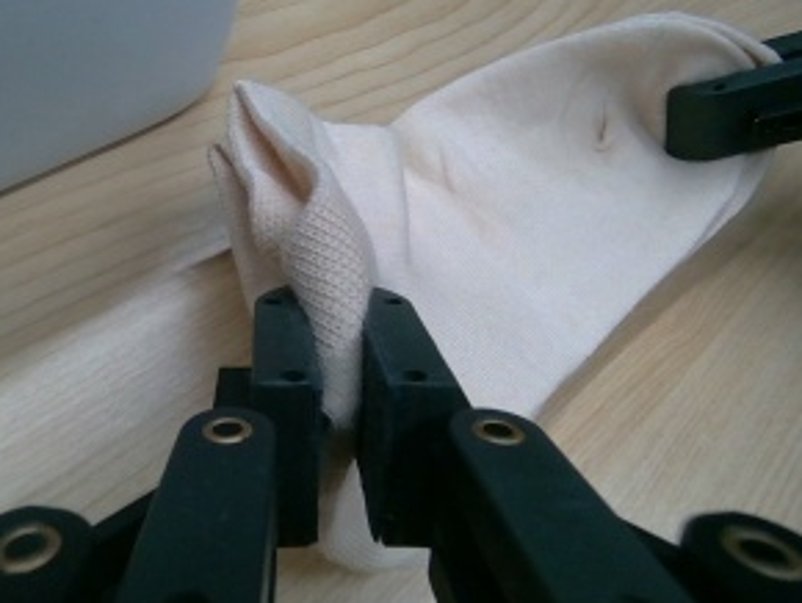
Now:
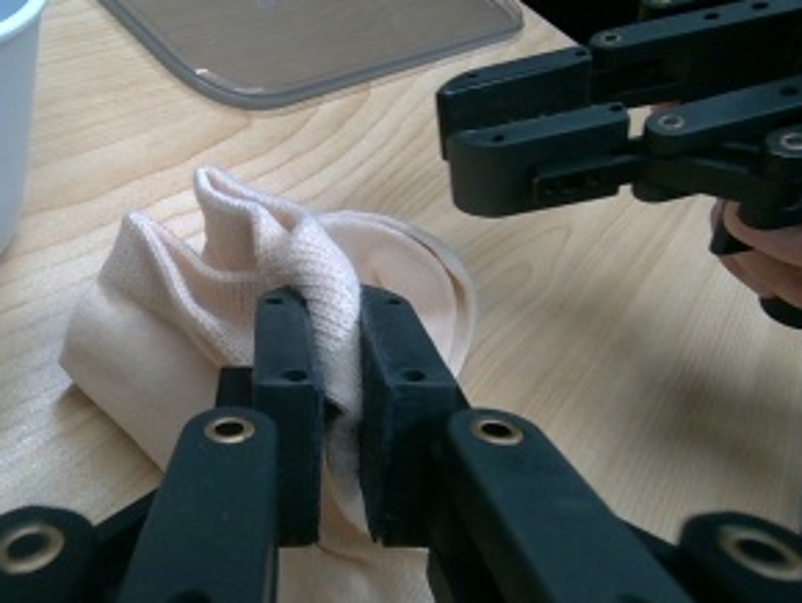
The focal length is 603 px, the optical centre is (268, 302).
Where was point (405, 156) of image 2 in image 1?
[579, 29]
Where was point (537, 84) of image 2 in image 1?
moved
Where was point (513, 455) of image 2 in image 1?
on the gripper
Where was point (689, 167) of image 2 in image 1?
moved
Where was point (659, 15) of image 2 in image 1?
moved
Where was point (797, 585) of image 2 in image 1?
on the gripper
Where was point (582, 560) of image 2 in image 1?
on the gripper
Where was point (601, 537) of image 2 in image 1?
on the gripper
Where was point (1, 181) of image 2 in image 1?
out of view
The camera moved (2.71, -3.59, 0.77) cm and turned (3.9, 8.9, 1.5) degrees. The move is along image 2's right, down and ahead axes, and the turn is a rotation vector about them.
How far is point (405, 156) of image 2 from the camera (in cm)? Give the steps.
In image 1: (579, 29)
Lens distortion: small
With the camera's turn undone = (579, 29) rotated by (-3.9, -8.9, -1.5) degrees = (456, 86)
Disparity in y = 86 - 156 = -70 px
Pixels from centre = 86 - 302 = -216 px
Depth = (focal length * move down - pixels from centre * move ahead) / disparity = (603 * (-3.59) - (-216) * 0.77) / (-70) = (-2164.77 - (-166.32)) / (-70) = -1998.45 / (-70) = 28.5 cm
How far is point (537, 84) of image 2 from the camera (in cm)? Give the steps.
In image 1: it moved, so can't triangulate
Depth by eye ~ 16.2 cm
